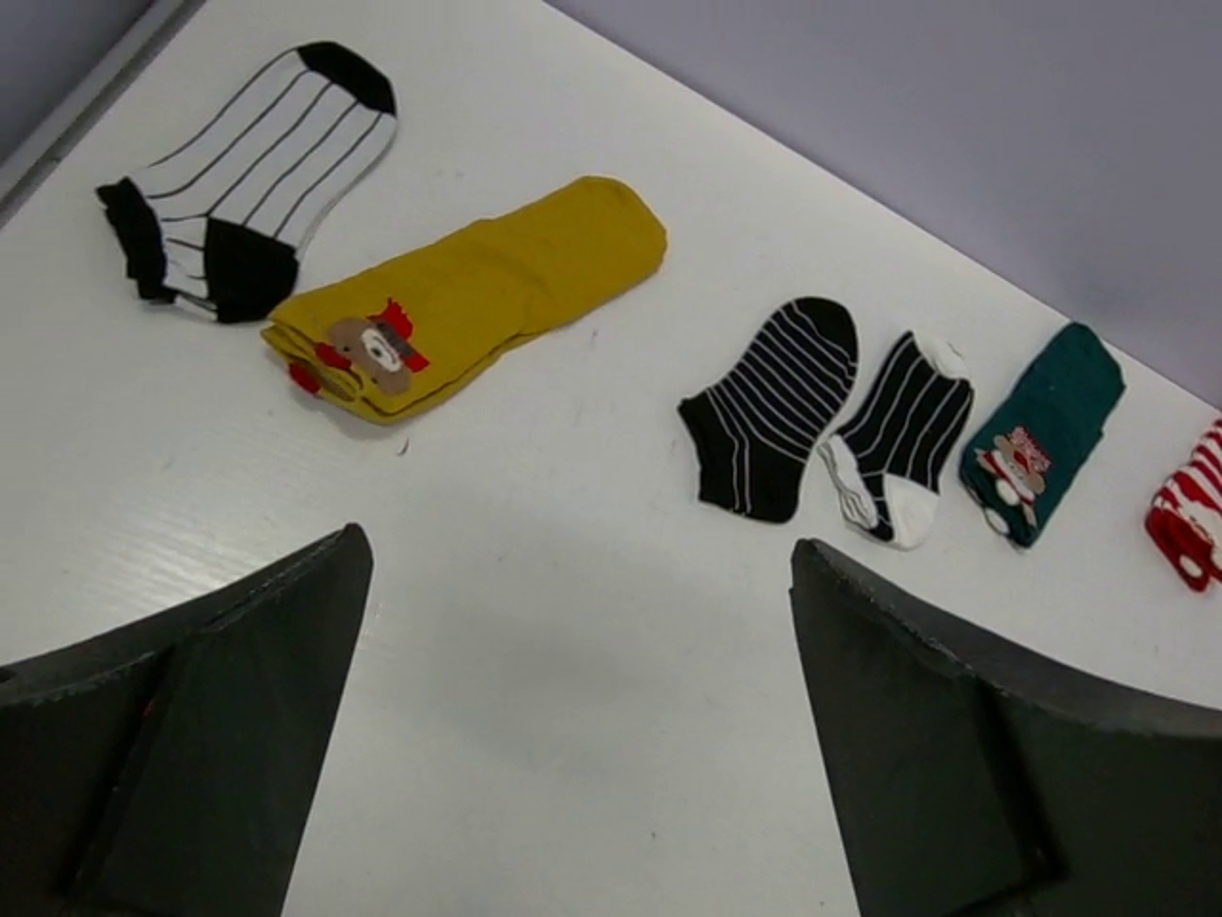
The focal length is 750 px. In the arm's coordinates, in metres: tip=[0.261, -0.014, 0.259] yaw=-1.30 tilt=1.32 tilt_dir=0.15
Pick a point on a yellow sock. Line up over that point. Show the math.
Yellow sock: at (384, 342)
Where the gripper would land: (388, 690)
Offset right in the image ≈ -0.027 m
Offset up in the image ≈ 0.180 m
Image right, in the arm's axes = (cos(yaw), sin(yaw)) = (cos(-1.30), sin(-1.30)) = (0.267, -0.964)
Image up, in the arm's axes = (-sin(yaw), cos(yaw)) = (0.964, 0.267)
Move = offset right × image right + offset up × image up = -0.027 × (0.267, -0.964) + 0.180 × (0.964, 0.267) = (0.166, 0.074) m
Goal = tip + move = (0.261, -0.014) + (0.166, 0.074) = (0.427, 0.060) m
Length of the move = √(0.166² + 0.074²) = 0.182 m
Lined up before moving (within 0.02 m)? 0.182 ≥ 0.02, so no
